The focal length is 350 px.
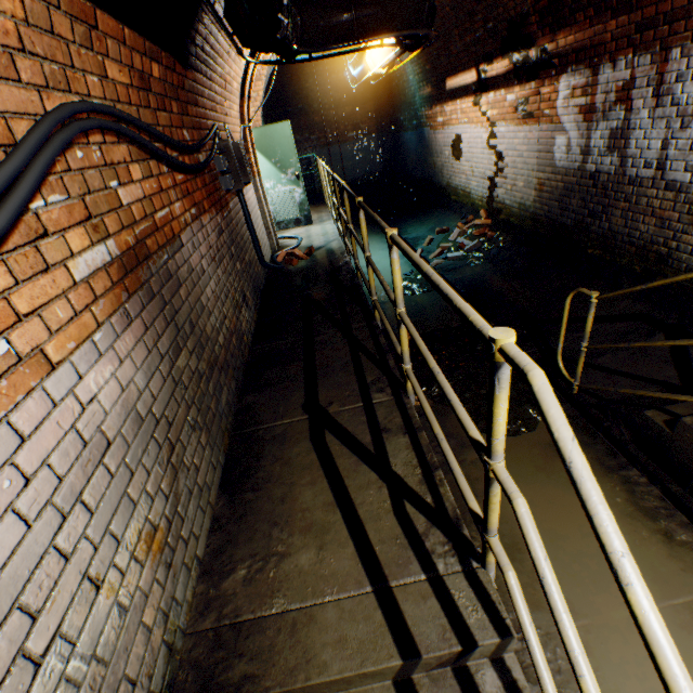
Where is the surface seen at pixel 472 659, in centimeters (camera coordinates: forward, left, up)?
(145, -53, -131)

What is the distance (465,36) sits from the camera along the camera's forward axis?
6094 mm

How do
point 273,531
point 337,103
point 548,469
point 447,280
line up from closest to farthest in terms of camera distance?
point 273,531 < point 548,469 < point 447,280 < point 337,103

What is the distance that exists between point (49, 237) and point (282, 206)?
7.39 metres

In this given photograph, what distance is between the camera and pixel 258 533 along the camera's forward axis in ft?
6.34

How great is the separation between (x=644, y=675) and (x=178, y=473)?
9.03 ft

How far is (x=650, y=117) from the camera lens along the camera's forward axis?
3551 mm

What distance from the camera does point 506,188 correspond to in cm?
647

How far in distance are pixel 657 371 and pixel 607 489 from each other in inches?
57.1

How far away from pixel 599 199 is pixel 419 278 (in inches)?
122

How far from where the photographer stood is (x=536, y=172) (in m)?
5.51

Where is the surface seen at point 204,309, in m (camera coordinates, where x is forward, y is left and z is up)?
(2.65, 1.09, 0.29)

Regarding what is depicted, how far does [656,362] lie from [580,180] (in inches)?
105

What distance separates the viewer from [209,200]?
3.34 meters

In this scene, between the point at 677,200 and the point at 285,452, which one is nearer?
the point at 285,452

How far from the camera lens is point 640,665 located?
1.93 m

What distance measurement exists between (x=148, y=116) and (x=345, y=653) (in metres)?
3.11

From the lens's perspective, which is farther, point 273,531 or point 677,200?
point 677,200

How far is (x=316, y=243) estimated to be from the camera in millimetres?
6836

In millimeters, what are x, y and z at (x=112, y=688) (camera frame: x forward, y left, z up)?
(1138, 770, -1122)

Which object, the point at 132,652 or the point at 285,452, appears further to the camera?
the point at 285,452

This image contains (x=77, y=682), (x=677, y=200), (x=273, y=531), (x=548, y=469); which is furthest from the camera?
(x=677, y=200)

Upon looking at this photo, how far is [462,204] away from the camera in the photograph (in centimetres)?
841
